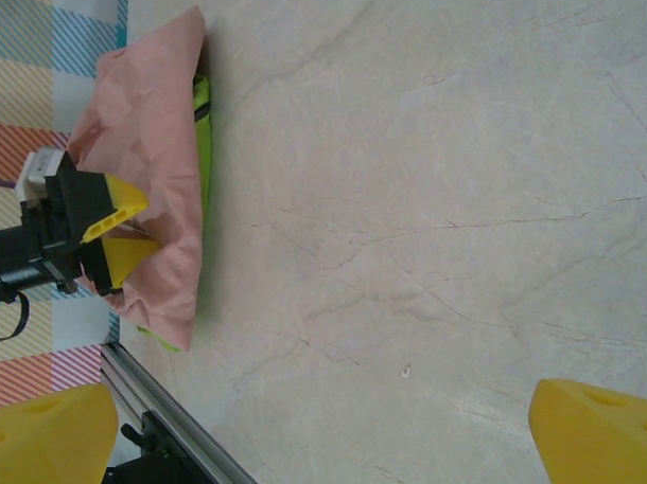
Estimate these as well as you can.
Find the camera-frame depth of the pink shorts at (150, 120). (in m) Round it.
I'd estimate 0.38 m.
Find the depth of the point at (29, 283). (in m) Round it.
I'd estimate 0.34 m.
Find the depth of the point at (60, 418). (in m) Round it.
I'd estimate 0.07 m.
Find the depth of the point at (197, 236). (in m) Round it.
I'd estimate 0.38 m.
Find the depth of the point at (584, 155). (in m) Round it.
I'd estimate 0.18 m.
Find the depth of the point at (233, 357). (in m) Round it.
I'd estimate 0.39 m.
